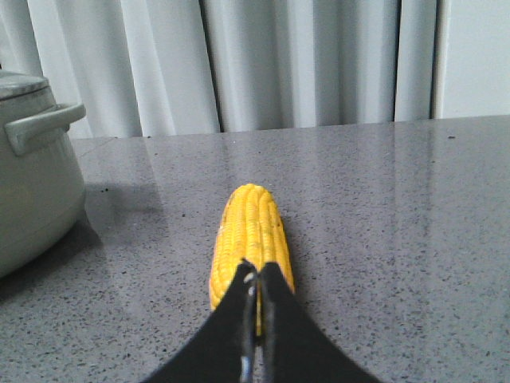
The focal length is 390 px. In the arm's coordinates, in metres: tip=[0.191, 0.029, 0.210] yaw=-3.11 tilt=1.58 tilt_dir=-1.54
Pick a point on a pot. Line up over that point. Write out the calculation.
Pot: pixel (32, 183)
Spot straight below the gripper: below the picture
Offset right in the picture ≈ -0.180 m
Offset up in the picture ≈ 0.195 m
Picture right, in the arm's axes = (cos(yaw), sin(yaw)) = (cos(-3.11), sin(-3.11)) = (-1.000, -0.032)
Picture up, in the arm's axes = (-sin(yaw), cos(yaw)) = (0.032, -1.000)
Move = offset right × picture right + offset up × picture up = -0.180 × (-1.000, -0.032) + 0.195 × (0.032, -1.000) = (0.186, -0.189) m
Target = tip + move = (0.191, 0.029) + (0.186, -0.189) = (0.377, -0.160) m
Distance to move = √(0.186² + (-0.189)²) = 0.265 m
Lined up to begin with (within 0.02 m)? 0.265 ≥ 0.02, so no
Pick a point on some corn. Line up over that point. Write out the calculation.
Corn: pixel (249, 231)
Spot straight below the gripper: below the picture
Offset right in the picture ≈ -0.012 m
Offset up in the picture ≈ 0.126 m
Picture right, in the arm's axes = (cos(yaw), sin(yaw)) = (cos(-3.11), sin(-3.11)) = (-1.000, -0.032)
Picture up, in the arm's axes = (-sin(yaw), cos(yaw)) = (0.032, -1.000)
Move = offset right × picture right + offset up × picture up = -0.012 × (-1.000, -0.032) + 0.126 × (0.032, -1.000) = (0.016, -0.126) m
Target = tip + move = (0.191, 0.029) + (0.016, -0.126) = (0.207, -0.097) m
Distance to move = √(0.016² + (-0.126)²) = 0.127 m
Lined up to begin with (within 0.02 m)? 0.127 ≥ 0.02, so no
